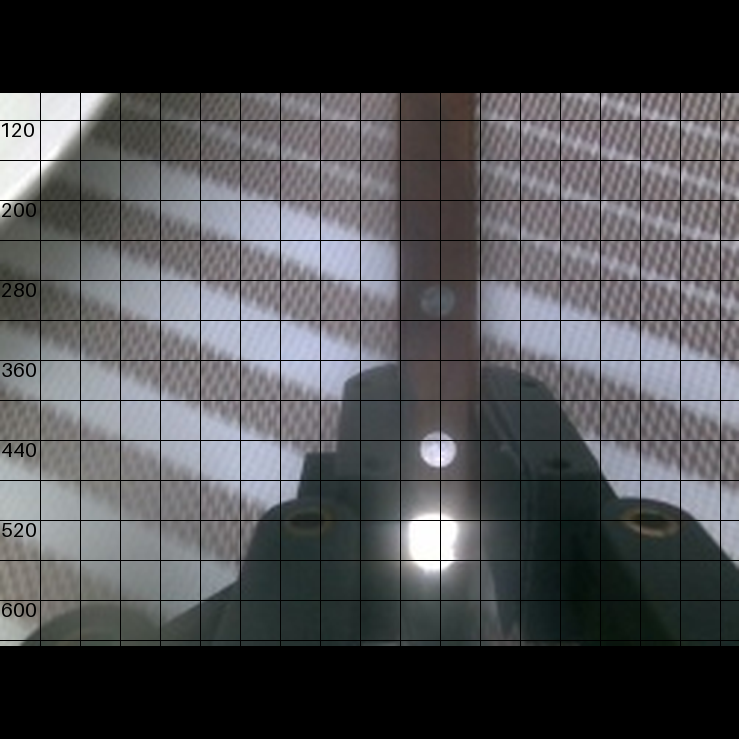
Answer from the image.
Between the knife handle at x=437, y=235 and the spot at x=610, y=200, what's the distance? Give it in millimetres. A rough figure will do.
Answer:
51 millimetres
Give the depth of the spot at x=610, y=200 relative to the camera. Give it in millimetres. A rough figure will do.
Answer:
128 millimetres
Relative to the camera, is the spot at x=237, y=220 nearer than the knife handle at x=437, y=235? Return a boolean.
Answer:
false
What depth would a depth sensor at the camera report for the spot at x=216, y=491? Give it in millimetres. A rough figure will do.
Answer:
112 millimetres
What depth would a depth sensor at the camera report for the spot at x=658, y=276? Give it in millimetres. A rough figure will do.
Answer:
121 millimetres
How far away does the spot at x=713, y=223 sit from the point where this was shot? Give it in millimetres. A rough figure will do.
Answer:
124 millimetres
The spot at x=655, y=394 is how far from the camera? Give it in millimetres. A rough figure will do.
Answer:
113 millimetres
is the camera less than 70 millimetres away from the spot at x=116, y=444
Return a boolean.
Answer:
false
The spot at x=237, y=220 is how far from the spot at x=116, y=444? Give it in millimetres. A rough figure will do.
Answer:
50 millimetres
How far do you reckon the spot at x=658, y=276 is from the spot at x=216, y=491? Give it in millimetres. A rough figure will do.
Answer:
91 millimetres
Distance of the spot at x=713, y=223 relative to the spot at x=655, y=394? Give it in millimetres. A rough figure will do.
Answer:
39 millimetres
